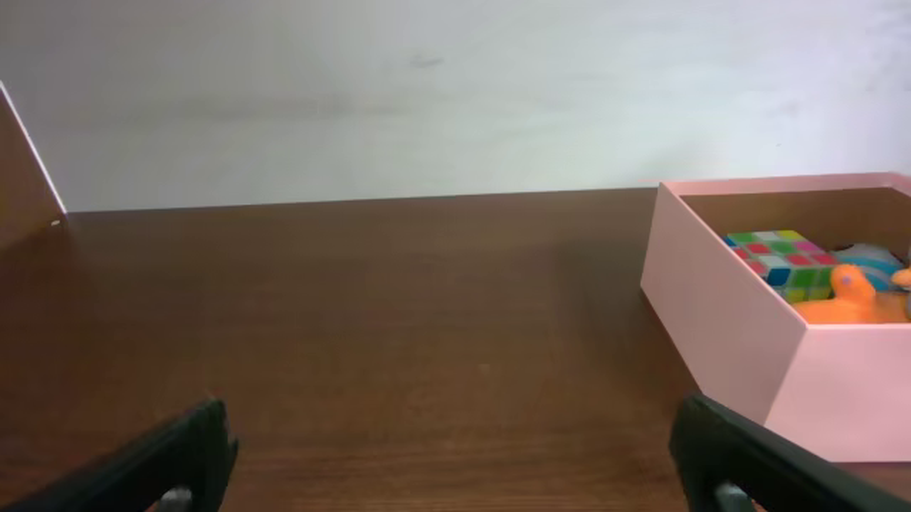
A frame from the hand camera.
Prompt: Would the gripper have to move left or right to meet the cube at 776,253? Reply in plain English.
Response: Right.

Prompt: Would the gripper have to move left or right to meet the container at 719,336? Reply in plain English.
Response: Right.

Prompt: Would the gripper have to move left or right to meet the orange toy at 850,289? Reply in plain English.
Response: Right.

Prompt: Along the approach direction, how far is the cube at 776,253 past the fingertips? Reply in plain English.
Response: Estimated 24.6 cm.

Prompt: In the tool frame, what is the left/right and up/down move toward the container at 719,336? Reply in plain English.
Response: In the gripper's own frame, pointing the fingers straight at the container at 719,336 calls for a shift of 16.2 cm to the right and 9.6 cm down.

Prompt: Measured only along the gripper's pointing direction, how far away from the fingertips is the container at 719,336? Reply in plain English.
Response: Still 16.2 cm.

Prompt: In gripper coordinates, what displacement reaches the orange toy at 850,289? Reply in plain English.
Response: You'd move 25.1 cm to the right, 7.4 cm down and 18.3 cm forward.

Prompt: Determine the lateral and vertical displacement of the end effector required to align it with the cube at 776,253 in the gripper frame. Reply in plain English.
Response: To line the gripper up with the cube at 776,253 in its own frame, it should move 24.5 cm to the right and 8.0 cm down.

